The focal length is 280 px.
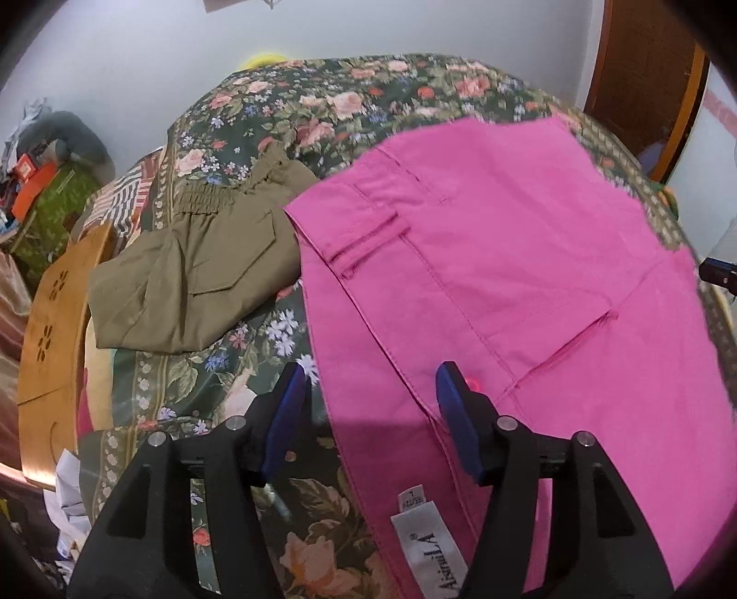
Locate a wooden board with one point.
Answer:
(50, 332)

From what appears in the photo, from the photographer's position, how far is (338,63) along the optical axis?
43.0cm

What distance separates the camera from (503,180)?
0.554 feet

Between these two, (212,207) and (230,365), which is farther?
(212,207)

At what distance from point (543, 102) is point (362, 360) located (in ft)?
1.521

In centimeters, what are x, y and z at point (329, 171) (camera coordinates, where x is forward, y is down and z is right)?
(24.9, -11.9, -3.8)

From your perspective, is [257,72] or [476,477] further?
[257,72]

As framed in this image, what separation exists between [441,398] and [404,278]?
2.43 inches

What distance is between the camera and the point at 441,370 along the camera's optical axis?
0.106 metres

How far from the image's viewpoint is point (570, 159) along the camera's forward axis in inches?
7.48

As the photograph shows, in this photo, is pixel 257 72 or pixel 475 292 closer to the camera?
pixel 475 292

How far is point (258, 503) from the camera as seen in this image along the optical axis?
0.094m

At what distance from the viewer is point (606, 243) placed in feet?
0.491

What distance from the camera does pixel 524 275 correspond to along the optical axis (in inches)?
5.40

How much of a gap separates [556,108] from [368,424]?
48.4 centimetres

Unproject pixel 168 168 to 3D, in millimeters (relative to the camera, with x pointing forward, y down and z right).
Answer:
(333, -205, -322)

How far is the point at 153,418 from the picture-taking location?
177 millimetres

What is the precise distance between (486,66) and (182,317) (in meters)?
0.605

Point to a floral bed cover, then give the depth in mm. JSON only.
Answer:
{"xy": [322, 106], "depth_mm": 342}
